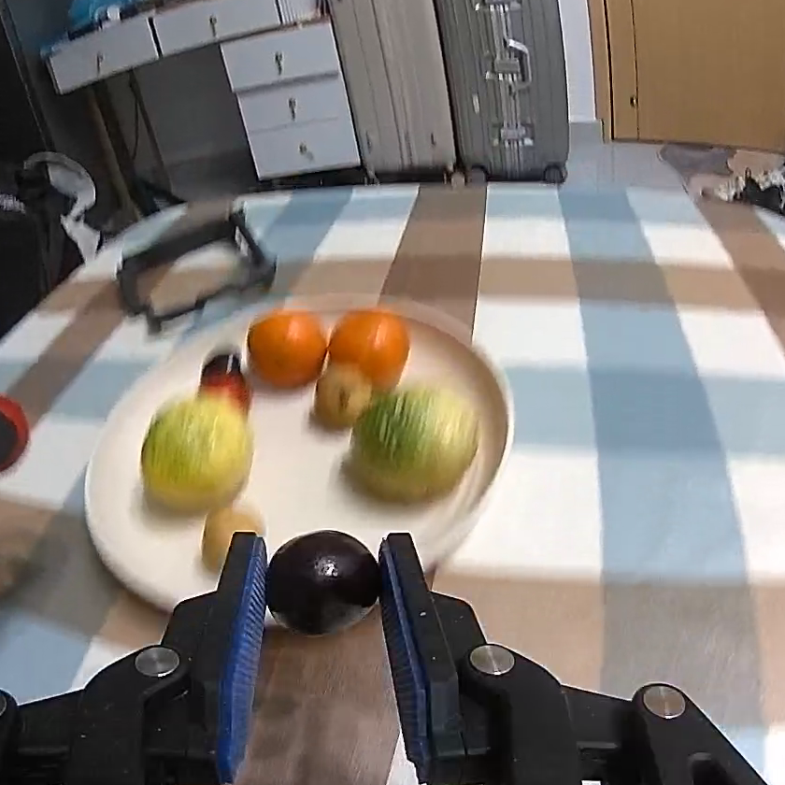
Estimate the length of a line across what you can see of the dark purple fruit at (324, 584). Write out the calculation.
Real span ≈ 2.4 cm
Endpoints: (324, 530), (324, 635)
Span in pixels = 635 - 530 = 105 px
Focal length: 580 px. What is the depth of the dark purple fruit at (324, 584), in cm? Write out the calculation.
Distance from the camera = focal length · real span / span in pixels = 580 · 2.4 / 105 = 13.3 cm
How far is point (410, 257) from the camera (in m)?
0.447
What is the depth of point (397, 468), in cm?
23.4
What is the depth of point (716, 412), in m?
0.256
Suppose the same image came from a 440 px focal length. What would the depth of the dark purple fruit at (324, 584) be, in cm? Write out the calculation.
Distance from the camera = focal length · real span / span in pixels = 440 · 2.4 / 105 = 10.1 cm
